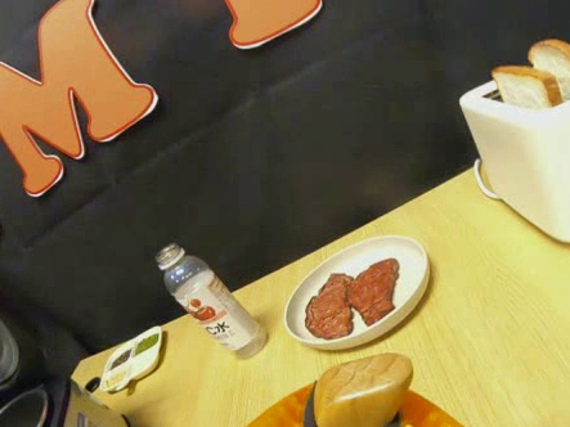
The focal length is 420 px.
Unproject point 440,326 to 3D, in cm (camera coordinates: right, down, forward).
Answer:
(14.3, 12.2, 35.5)

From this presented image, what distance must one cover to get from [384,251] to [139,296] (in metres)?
0.520

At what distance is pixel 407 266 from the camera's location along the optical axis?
46.2cm

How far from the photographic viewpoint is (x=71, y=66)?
599 millimetres

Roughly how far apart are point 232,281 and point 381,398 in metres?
0.675

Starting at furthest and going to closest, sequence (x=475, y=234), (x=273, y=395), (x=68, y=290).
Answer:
(x=68, y=290) > (x=475, y=234) > (x=273, y=395)

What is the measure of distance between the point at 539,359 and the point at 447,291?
0.151 meters

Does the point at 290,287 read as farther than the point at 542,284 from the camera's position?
Yes

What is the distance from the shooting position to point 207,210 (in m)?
0.702

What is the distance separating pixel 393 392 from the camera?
0.103 meters

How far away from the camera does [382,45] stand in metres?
0.578

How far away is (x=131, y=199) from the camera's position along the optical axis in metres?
0.699

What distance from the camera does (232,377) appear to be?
477mm

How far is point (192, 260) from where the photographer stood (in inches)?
19.02

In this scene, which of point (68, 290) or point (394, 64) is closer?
point (394, 64)

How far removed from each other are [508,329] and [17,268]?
0.935 metres

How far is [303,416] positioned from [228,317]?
380 millimetres

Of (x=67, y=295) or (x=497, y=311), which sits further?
(x=67, y=295)

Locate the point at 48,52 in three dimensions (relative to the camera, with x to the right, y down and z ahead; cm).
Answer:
(-43.1, -31.1, 58.7)

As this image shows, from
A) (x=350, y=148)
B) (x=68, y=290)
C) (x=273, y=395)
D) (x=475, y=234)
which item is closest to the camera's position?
(x=273, y=395)

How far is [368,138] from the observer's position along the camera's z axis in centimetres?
64.1

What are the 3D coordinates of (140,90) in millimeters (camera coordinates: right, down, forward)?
(-241, -222, 619)

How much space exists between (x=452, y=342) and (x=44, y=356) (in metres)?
0.450
